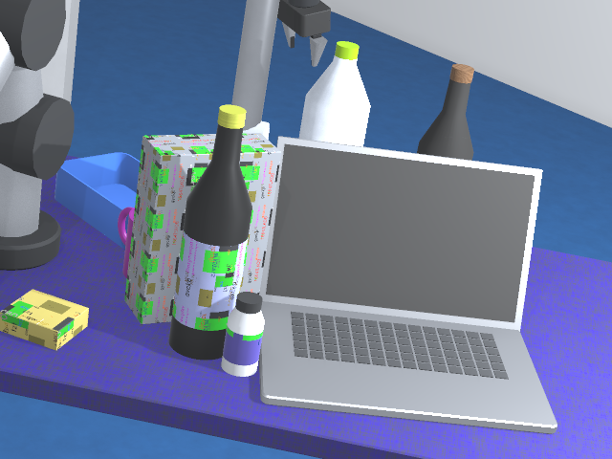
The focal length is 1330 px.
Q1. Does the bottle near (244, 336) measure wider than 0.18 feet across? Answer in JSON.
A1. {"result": false}

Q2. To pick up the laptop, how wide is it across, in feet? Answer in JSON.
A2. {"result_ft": 1.1}

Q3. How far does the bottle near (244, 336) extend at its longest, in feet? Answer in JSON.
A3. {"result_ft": 0.3}

